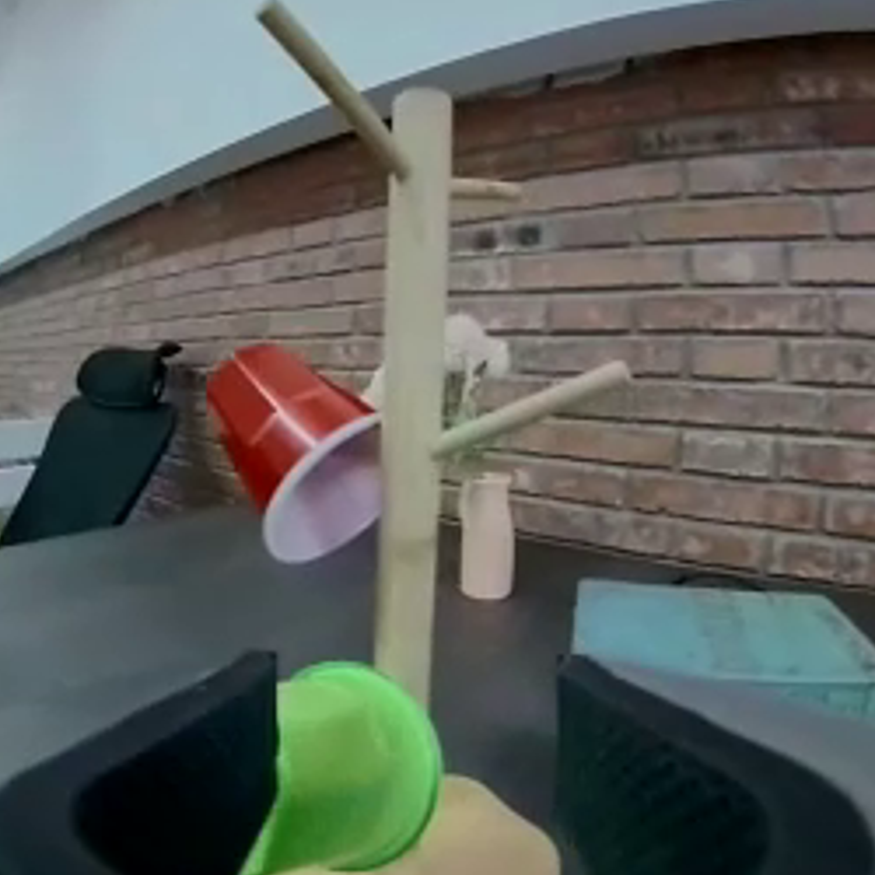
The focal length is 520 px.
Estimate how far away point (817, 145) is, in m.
0.514
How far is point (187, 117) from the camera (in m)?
1.033
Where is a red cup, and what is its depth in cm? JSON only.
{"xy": [299, 439], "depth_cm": 18.0}
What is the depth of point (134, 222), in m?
1.434
